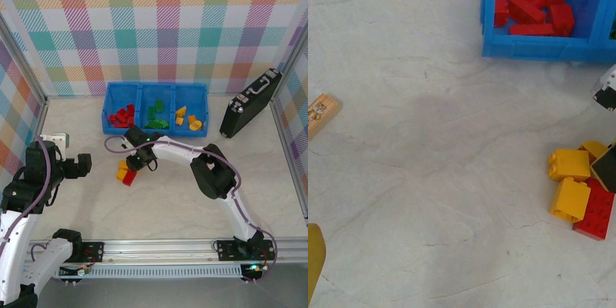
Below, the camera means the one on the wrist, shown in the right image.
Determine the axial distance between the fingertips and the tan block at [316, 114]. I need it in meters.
Approximately 0.288 meters
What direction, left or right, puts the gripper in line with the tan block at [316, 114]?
Left
